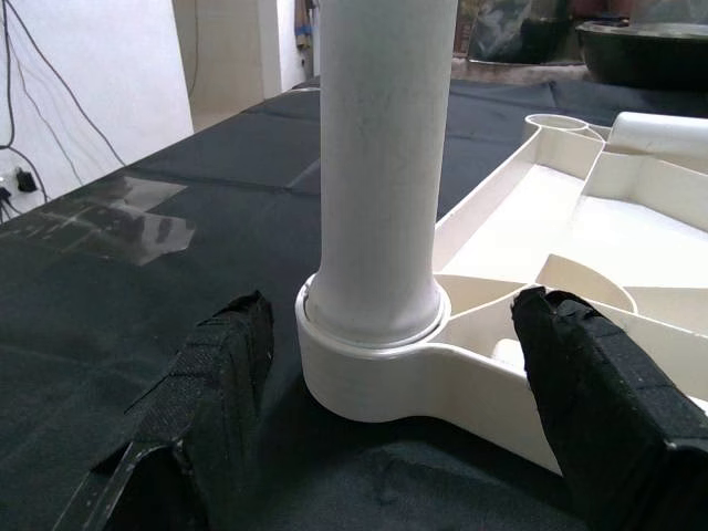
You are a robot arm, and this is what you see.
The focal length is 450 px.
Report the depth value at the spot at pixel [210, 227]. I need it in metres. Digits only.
0.292

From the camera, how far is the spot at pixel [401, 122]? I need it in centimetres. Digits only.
11.1

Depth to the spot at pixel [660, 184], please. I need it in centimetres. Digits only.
32.5

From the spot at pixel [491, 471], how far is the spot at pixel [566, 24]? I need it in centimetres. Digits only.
119.6

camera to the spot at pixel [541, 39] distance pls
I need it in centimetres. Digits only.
104.4

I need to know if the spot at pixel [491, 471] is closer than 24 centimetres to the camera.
Yes

